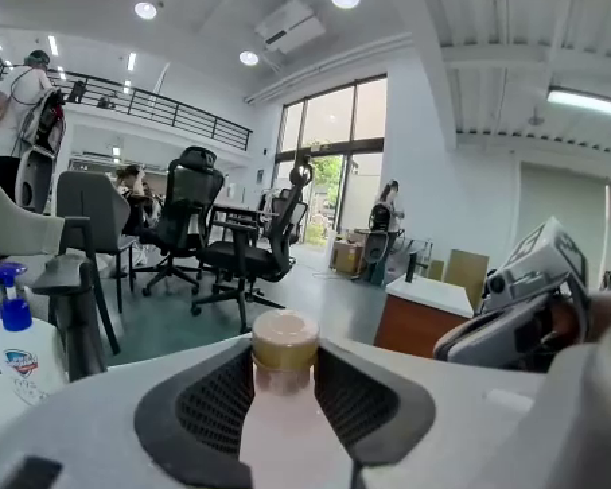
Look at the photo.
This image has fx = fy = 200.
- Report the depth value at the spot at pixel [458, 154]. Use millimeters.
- 2915 mm
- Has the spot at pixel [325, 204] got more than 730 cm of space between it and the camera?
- No
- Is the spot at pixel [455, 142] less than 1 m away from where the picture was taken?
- No
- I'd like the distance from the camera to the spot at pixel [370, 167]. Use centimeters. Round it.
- 432 cm
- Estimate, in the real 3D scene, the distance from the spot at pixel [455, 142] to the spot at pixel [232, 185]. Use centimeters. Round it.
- 631 cm
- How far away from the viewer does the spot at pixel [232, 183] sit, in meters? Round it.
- 6.70 m
